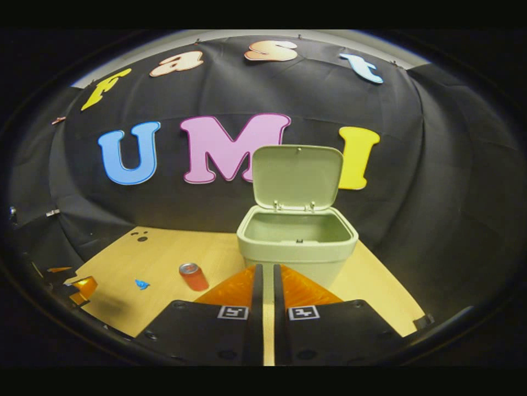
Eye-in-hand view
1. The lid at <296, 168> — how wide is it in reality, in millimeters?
Probably around 223 mm.
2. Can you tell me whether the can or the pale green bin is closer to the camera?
The can, it seems.
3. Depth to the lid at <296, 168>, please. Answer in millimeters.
The depth is 415 mm.
